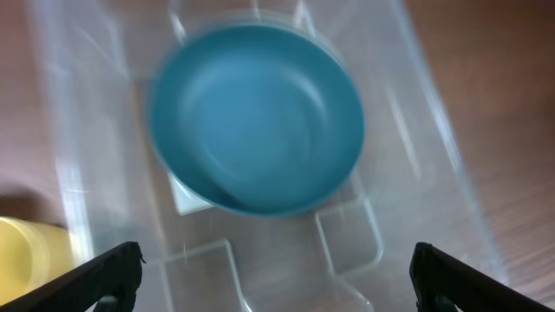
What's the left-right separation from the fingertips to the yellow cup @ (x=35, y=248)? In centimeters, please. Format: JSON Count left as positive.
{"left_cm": 17.1}
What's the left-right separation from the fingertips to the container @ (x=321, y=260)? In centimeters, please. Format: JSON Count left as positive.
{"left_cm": -4.8}
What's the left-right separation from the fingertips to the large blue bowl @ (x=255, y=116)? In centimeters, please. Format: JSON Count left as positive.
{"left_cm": 2.5}
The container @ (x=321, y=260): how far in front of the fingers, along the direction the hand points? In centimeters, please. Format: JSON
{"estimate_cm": 15.9}
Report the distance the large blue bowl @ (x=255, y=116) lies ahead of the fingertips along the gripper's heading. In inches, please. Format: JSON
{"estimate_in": 8.7}
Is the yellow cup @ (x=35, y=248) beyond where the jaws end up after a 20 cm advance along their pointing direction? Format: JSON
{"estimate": false}
